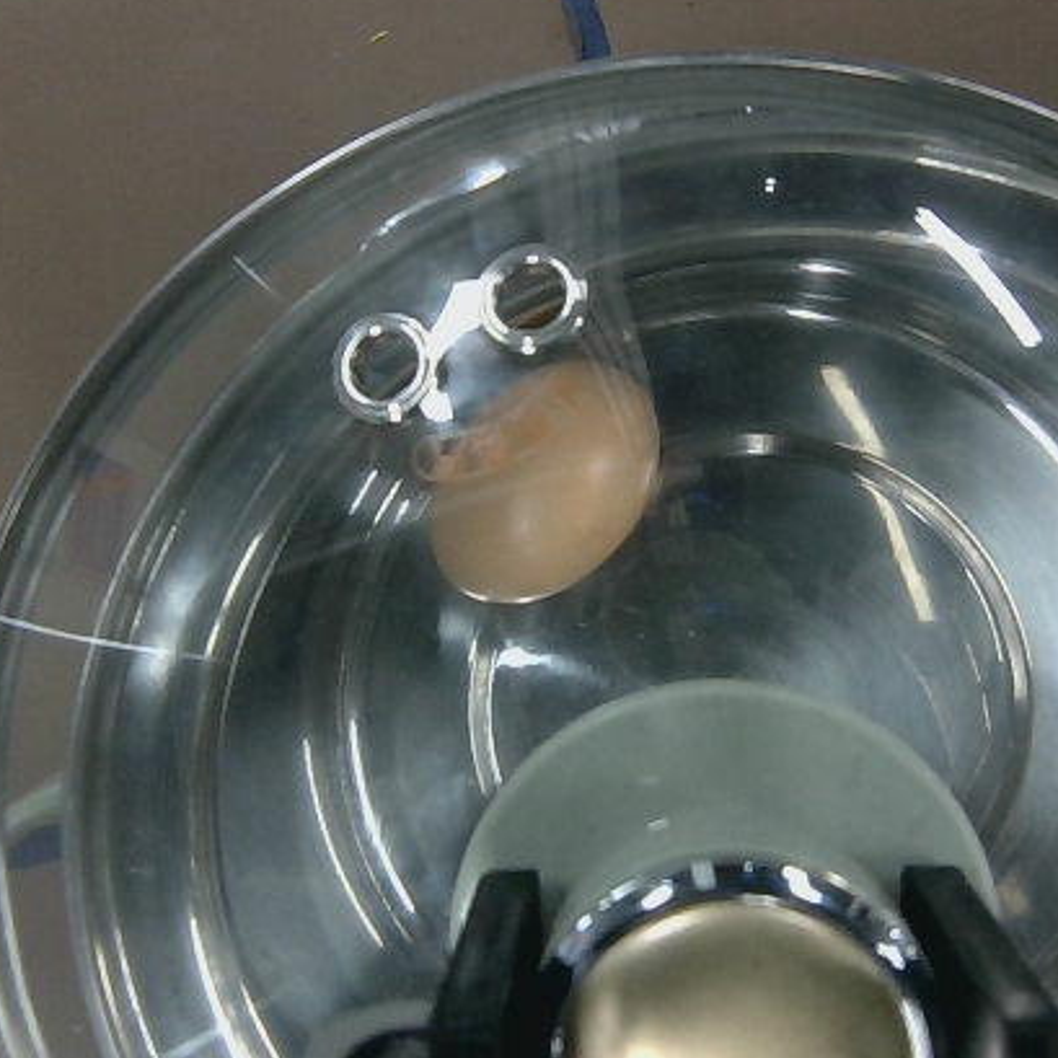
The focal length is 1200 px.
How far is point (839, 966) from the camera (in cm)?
13.3
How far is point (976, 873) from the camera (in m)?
0.16
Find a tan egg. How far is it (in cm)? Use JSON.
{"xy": [547, 485], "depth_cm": 25.5}
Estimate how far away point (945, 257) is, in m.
0.22
